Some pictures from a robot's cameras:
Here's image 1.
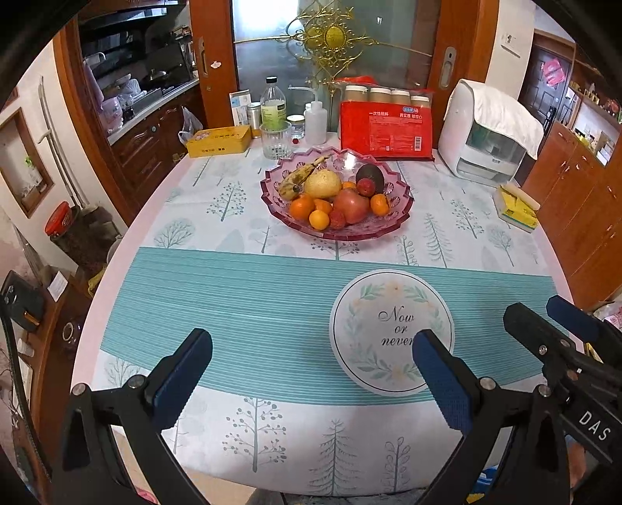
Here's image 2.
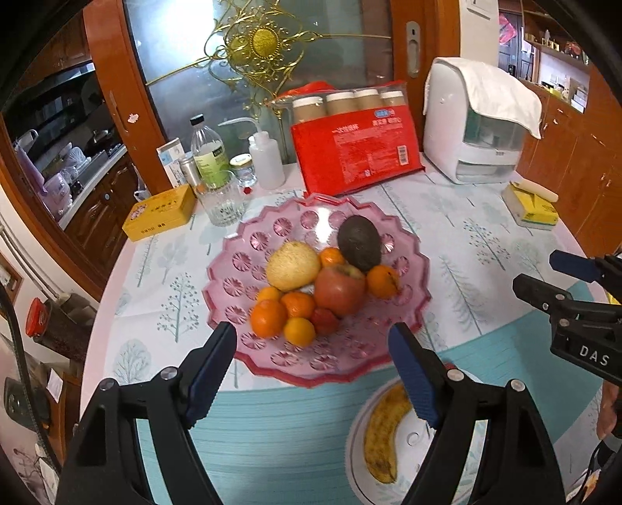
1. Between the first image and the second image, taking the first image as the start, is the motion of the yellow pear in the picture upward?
no
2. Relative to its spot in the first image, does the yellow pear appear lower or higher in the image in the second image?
lower
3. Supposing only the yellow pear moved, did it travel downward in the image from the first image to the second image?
yes
